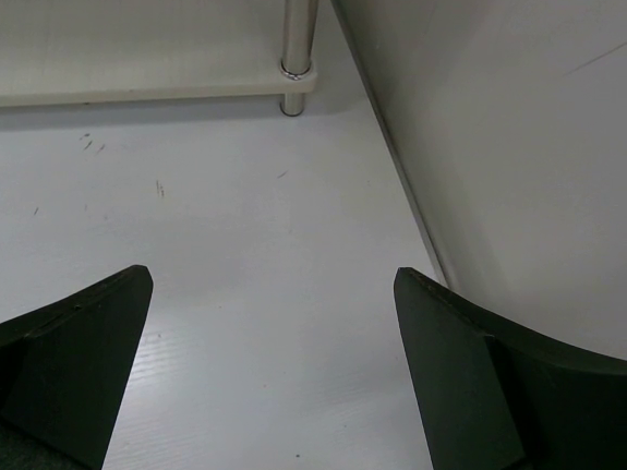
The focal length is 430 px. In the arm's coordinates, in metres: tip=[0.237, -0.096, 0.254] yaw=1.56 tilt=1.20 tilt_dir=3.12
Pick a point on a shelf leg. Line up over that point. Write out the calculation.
Shelf leg: pixel (299, 27)
Where the gripper would land: (274, 331)
Gap right in the image ≈ 0.017 m
Gap up in the image ≈ 0.212 m
Image right, in the arm's axes = (cos(yaw), sin(yaw)) = (cos(1.56), sin(1.56)) = (0.011, 1.000)
Image up, in the arm's axes = (-sin(yaw), cos(yaw)) = (-1.000, 0.011)
Move = gap right · image right + gap up · image up = 0.017 · (0.011, 1.000) + 0.212 · (-1.000, 0.011) = (-0.212, 0.019) m
New position = tip + move = (0.237, -0.096) + (-0.212, 0.019) = (0.025, -0.077) m
Length of the move = √((-0.212)² + 0.019²) = 0.213 m
Already lined up (within 0.02 m)? 0.213 ≥ 0.02, so no
